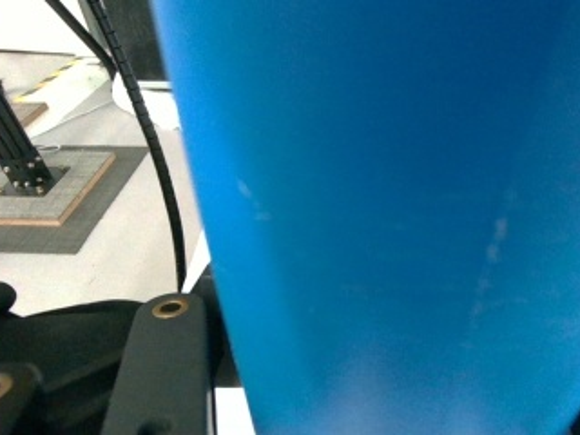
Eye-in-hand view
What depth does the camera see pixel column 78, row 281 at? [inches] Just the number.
42.5
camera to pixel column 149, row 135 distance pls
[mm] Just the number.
349
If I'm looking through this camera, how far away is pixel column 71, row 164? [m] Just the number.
1.480
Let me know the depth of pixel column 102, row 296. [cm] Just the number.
103.5
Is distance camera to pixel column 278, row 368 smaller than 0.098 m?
yes
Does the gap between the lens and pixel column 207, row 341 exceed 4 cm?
yes
